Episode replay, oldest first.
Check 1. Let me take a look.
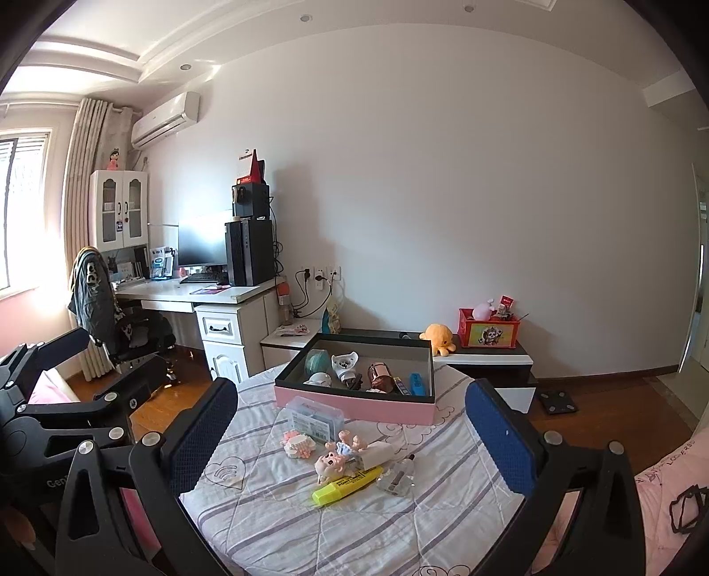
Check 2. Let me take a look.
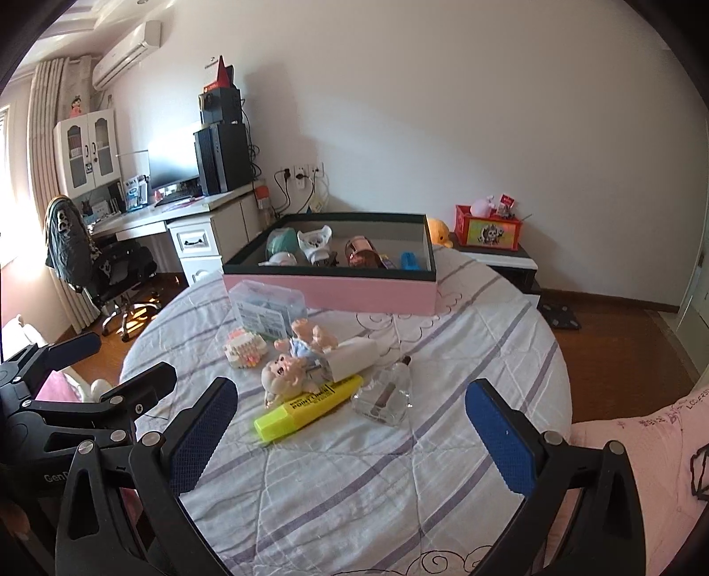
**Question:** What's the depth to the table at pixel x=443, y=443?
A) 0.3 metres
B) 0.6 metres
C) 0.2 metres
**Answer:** C

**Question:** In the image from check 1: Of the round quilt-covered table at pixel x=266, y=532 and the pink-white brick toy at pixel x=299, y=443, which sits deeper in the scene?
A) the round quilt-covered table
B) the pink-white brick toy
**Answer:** B

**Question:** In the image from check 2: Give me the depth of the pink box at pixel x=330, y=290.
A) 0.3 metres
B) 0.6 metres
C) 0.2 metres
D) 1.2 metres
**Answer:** A

